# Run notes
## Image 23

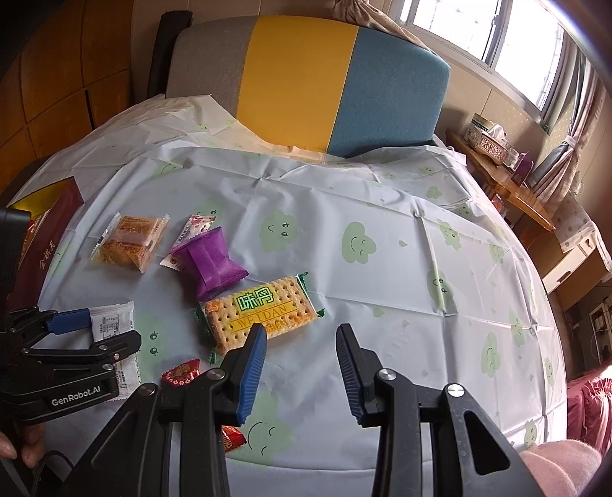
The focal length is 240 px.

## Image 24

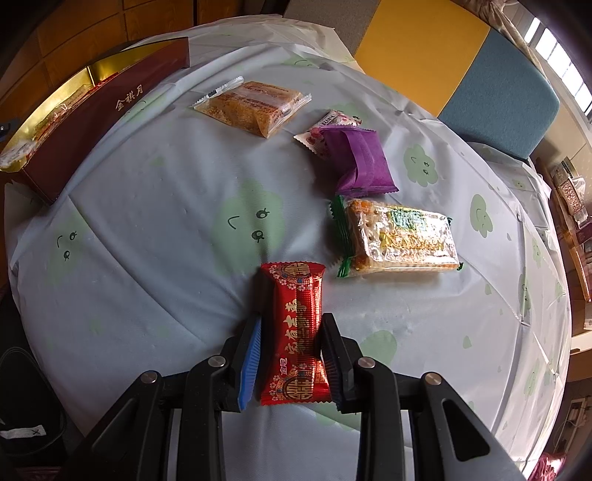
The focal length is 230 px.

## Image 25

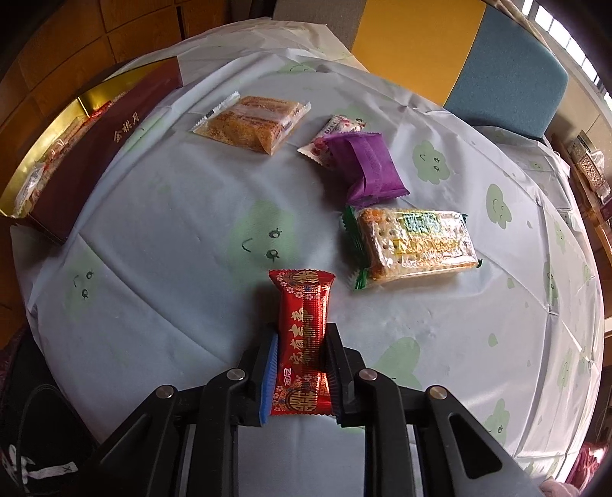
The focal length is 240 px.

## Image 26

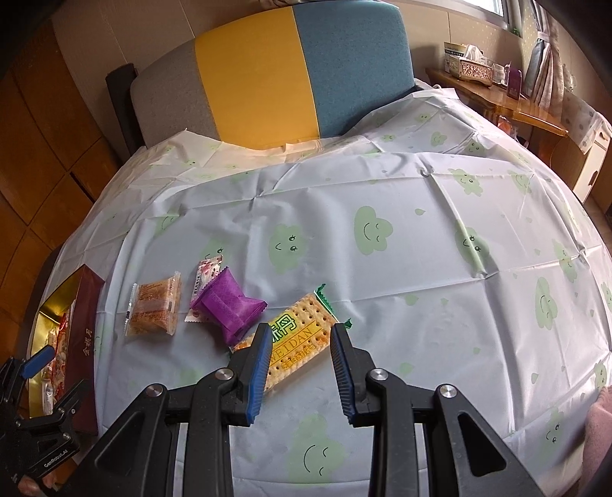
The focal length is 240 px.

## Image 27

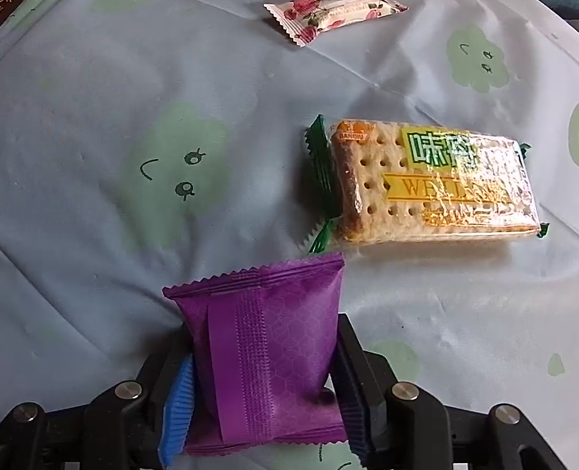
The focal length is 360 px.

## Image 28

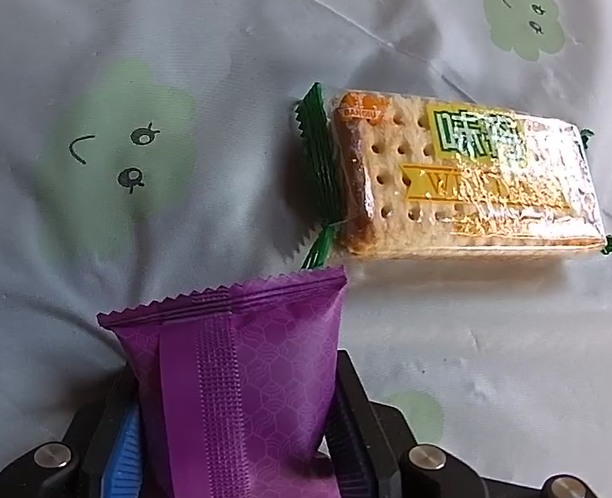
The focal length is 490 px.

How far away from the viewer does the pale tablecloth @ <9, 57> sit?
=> Roughly 134 mm.
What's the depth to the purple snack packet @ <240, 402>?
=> Roughly 93 mm.
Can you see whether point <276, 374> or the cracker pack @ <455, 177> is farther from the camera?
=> The cracker pack @ <455, 177>.
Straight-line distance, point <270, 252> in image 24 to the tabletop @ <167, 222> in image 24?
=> Roughly 70 mm.
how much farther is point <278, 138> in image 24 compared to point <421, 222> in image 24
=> Roughly 25 mm.
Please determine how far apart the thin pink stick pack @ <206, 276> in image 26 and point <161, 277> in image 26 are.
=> Roughly 88 mm.
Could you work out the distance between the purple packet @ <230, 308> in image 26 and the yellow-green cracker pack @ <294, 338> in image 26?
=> Roughly 66 mm.
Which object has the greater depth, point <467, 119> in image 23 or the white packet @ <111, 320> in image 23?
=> Point <467, 119> in image 23.
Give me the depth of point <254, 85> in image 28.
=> Roughly 150 mm.
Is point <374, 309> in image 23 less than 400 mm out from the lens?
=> Yes.
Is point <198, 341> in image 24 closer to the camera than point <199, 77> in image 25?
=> Yes.
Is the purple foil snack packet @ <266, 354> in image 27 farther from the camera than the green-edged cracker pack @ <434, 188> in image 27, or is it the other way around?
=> The green-edged cracker pack.
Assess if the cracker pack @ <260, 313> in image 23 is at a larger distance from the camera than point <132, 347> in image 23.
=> Yes.
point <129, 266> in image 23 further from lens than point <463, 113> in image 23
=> No.
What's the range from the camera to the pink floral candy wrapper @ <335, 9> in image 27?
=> Roughly 160 mm.
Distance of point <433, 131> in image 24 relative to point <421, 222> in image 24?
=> Roughly 197 mm.
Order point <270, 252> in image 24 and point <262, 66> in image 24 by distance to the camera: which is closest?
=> Point <270, 252> in image 24.
